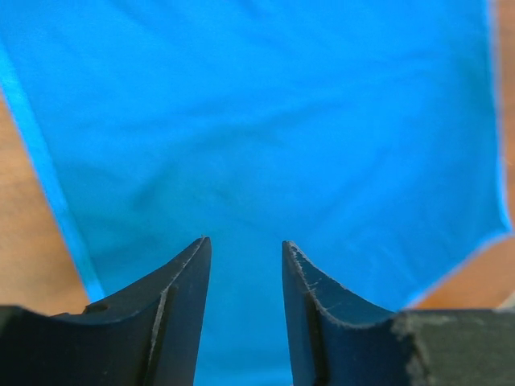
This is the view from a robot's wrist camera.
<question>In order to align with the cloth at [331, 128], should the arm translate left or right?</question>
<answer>right</answer>
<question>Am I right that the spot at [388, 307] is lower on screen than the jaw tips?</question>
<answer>yes</answer>
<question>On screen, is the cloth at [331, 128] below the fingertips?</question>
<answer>no</answer>
